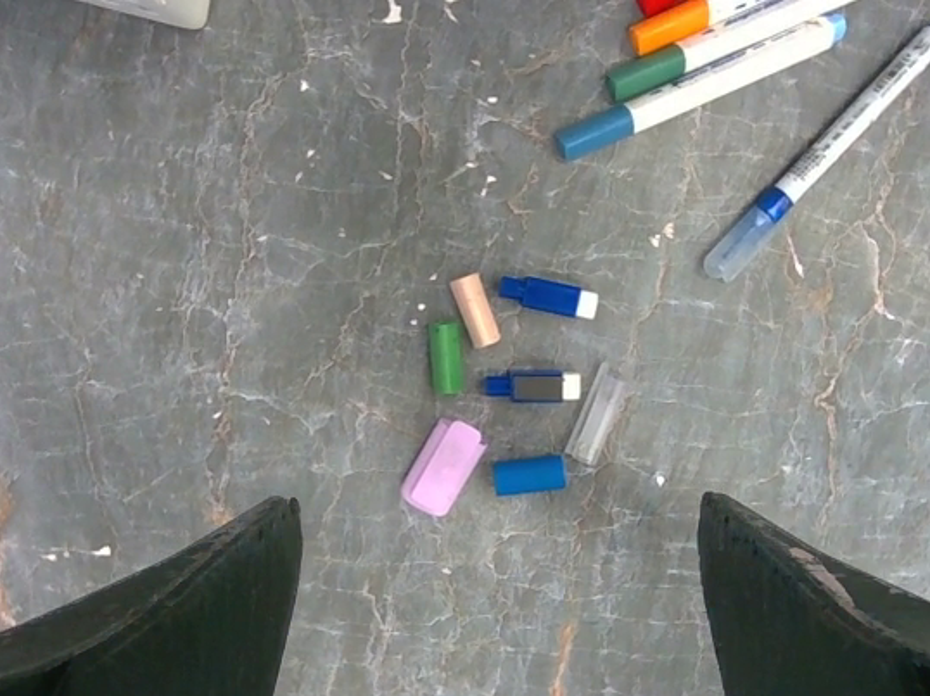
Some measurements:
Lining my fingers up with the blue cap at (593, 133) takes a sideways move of thirty-nine millimetres right.
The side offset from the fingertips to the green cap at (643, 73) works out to fifty-eight millimetres right.
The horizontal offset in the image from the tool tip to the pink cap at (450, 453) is twenty-one millimetres left.
